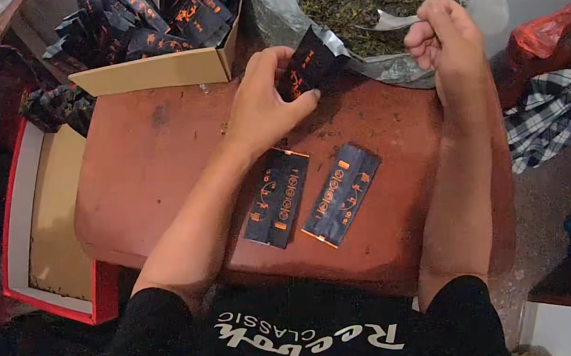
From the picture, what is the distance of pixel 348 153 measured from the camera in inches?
15.13

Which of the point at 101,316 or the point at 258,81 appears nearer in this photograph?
the point at 258,81

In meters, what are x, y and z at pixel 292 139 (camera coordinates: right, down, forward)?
(0.009, -0.054, 0.405)

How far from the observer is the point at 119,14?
31.6cm

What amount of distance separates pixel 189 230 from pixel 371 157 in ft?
0.827

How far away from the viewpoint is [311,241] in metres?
0.375

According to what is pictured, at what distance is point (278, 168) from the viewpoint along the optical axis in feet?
1.291

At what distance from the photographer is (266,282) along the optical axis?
364 millimetres

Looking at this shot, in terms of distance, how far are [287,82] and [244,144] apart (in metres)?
0.103

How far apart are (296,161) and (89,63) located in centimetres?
35.1

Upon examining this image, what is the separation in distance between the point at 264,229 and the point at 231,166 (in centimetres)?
9.6

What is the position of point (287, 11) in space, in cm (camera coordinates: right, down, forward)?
(0.6, -21.3, 32.7)

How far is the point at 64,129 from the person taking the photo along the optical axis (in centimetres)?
59.9

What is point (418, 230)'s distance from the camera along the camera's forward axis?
1.219ft

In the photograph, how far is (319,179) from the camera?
39.2 cm

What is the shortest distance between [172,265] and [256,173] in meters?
0.165

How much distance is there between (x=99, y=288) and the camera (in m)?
0.439

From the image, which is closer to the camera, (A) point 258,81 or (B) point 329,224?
(A) point 258,81

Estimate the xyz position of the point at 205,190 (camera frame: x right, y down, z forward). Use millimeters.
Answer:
(-92, 14, 322)

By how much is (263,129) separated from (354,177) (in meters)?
0.143
